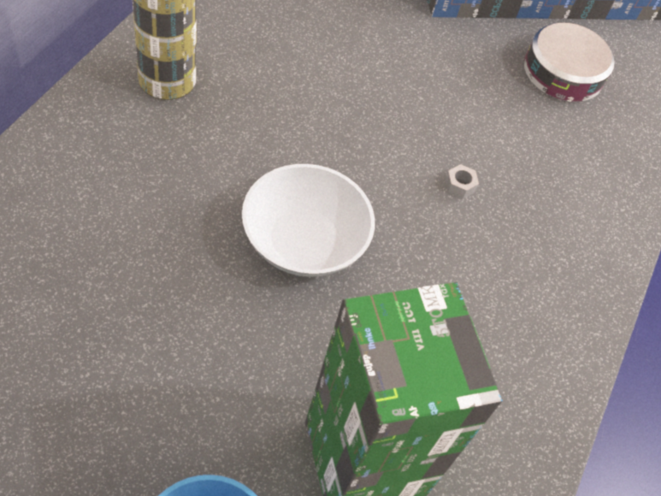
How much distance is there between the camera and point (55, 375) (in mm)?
604

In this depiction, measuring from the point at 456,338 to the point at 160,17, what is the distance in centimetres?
39.0

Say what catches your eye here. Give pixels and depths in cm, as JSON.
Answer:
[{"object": "bowl", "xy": [308, 220], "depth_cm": 70.8}, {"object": "can", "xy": [569, 62], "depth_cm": 81.9}, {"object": "box", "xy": [398, 396], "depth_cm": 43.0}, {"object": "nut", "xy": [464, 176], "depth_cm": 75.7}]

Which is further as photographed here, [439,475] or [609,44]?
[609,44]

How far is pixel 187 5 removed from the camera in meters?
0.681

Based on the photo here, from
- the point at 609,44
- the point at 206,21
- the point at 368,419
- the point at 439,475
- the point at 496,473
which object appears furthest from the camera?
the point at 609,44

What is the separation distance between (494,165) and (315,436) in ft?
1.092

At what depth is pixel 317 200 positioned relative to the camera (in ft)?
2.342

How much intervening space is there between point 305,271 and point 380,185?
0.466 ft

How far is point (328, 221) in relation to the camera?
71.0 cm

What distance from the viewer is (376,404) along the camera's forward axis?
42.6 centimetres

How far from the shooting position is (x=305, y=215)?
71.0cm

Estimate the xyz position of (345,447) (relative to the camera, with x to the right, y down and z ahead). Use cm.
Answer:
(0.9, 12.1, 49.9)

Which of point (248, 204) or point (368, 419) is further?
point (248, 204)

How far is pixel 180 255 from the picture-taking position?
0.675 m

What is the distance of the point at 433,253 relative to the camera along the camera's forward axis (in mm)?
712

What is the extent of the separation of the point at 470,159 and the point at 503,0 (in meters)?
0.209

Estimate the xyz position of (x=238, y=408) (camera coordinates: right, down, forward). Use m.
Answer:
(-0.068, 0.119, 0.610)
